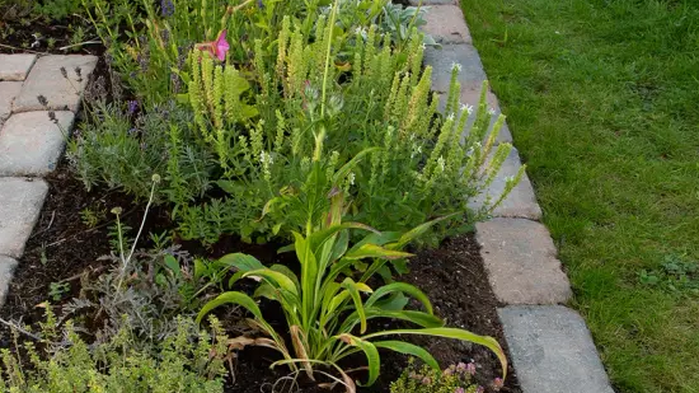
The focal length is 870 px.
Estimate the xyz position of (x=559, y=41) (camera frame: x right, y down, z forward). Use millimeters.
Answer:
(1045, -772, 4384)

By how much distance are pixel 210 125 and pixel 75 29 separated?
133 cm

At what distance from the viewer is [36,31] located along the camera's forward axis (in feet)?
13.4

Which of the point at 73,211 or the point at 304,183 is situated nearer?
the point at 304,183

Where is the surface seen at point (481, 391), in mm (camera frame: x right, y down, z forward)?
(358, 531, 2421)

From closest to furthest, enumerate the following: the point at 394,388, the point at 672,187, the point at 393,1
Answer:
the point at 394,388, the point at 672,187, the point at 393,1

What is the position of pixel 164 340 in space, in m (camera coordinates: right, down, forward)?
(-0.53, 0.41, 2.51)

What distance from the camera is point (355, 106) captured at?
285 centimetres

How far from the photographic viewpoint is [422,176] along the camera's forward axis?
106 inches

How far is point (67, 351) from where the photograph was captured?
2.46 m

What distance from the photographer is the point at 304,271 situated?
93.4 inches

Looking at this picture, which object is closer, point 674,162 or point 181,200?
point 181,200

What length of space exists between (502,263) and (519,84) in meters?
1.27

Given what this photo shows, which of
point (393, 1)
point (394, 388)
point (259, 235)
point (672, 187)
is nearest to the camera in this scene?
point (394, 388)

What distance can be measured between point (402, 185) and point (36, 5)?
7.56 feet

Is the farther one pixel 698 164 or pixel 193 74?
pixel 698 164

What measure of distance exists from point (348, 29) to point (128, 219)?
3.63ft

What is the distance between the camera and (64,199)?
3.16 metres

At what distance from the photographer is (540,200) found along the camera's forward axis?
11.2 feet

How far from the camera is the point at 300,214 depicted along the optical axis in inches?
97.1

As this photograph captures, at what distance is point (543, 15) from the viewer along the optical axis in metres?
4.58

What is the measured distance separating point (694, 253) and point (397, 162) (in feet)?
3.94

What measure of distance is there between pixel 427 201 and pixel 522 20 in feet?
6.56
